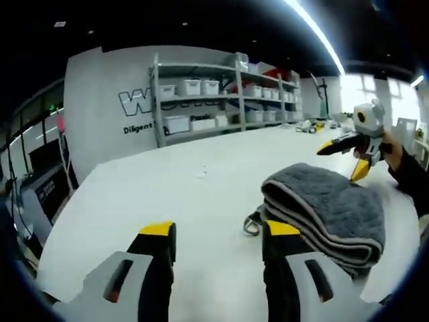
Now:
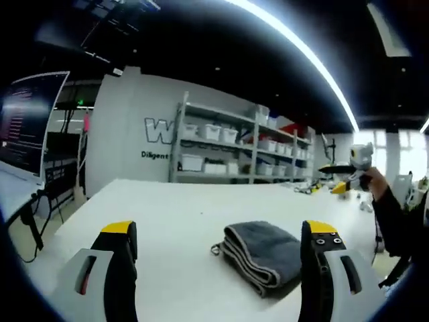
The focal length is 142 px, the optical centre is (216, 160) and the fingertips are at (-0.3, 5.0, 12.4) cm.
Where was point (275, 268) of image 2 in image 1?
[368, 235]
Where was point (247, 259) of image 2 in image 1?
[320, 233]
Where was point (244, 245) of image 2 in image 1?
[310, 209]
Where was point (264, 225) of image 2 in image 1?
[307, 167]
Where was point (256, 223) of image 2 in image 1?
[296, 166]
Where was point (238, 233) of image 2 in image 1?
[291, 190]
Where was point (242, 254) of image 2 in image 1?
[310, 225]
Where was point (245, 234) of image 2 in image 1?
[297, 188]
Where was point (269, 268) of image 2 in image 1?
[362, 238]
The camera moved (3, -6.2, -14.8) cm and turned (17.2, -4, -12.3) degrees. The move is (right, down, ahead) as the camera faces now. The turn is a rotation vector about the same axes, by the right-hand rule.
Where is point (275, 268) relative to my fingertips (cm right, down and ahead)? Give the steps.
In image 1: (368, 235)
Lens distortion: too large to triangulate
Depth by eye ≈ 17.0 cm
Right of the camera ≈ 9.6 cm
Down from the camera ≈ 17.8 cm
Offset = (right, down, depth) - fingertips = (9.6, 17.8, 17.0) - (-0.3, 5.0, 12.4) = (9.9, 12.8, 4.6) cm
Would the fingertips close on that exact spot? no
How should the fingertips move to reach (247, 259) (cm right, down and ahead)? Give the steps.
In image 1: (320, 233)
Lens distortion: too large to triangulate
Depth by eye ≈ 21.4 cm
Right of the camera ≈ 5.6 cm
Down from the camera ≈ 18.5 cm
Offset = (right, down, depth) - fingertips = (5.6, 18.5, 21.4) - (-0.3, 5.0, 12.4) = (5.9, 13.5, 9.0) cm
Would the fingertips close on that exact spot? no
